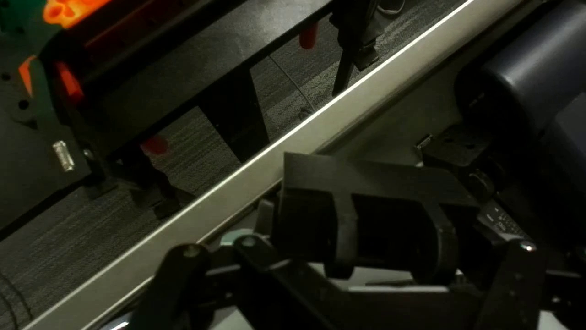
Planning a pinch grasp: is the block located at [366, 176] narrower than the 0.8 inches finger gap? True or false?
false

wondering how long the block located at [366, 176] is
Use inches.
2.5

